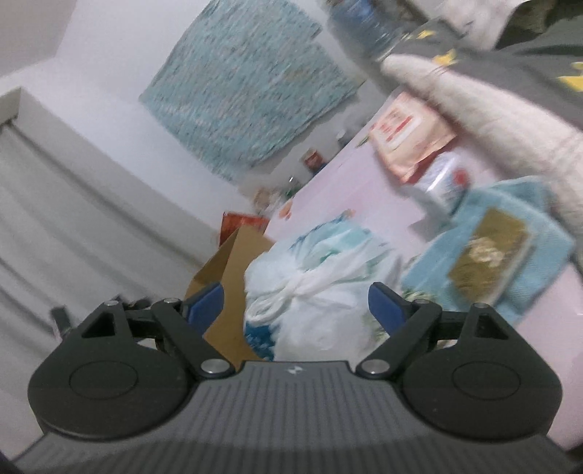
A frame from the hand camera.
Quick one: depth of the box located at x=233, y=277, in inches? A rough figure will do. Say it as you would aloud.
Twenty inches.

Which is further into the scene, the spot at x=147, y=111 or the spot at x=409, y=240?
The spot at x=147, y=111.

For the spot at x=519, y=183 and the bag located at x=321, y=277, which is farther from the camera?
The bag located at x=321, y=277.

Quick check: how far is the bag located at x=321, y=277 from the spot at x=478, y=322, in inches? A rough figure will do. Say it as you would aloud.
Nine inches.

Depth of the spot at x=235, y=176 from the viewer, in inches? A rough figure will do. Say it as you would aloud.
Seventy-seven inches.

